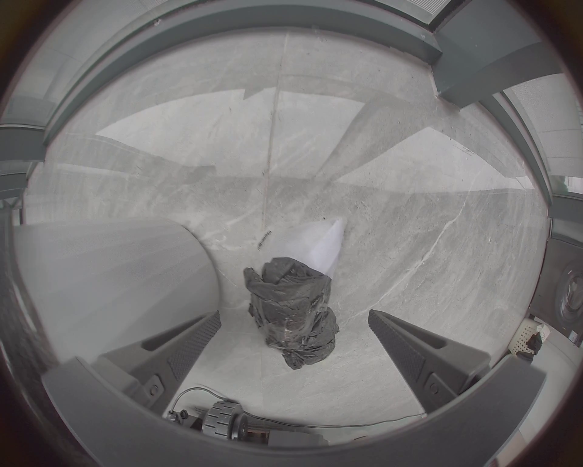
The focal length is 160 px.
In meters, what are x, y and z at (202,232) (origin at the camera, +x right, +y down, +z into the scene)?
(-0.104, -0.002, 0.173)

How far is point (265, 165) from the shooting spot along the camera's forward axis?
6.17 inches

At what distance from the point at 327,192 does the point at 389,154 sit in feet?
0.280

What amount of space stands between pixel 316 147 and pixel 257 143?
63 millimetres

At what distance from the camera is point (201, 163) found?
0.161 metres

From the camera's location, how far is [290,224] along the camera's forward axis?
0.165m

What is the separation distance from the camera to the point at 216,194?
0.165 m

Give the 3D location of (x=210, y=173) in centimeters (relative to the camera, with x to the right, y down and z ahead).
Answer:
(-9.1, -6.9, 16.2)

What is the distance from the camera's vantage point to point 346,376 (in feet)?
0.666

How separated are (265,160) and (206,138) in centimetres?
8.1

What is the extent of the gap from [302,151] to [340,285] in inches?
5.90

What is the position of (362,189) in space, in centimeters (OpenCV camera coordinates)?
(7.5, -4.7, 15.3)

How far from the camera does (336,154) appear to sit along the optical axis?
150 millimetres

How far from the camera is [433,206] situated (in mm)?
151

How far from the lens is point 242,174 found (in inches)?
6.29

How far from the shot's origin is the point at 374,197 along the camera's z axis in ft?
0.503

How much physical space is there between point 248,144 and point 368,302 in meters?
0.229

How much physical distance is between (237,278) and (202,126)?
191mm
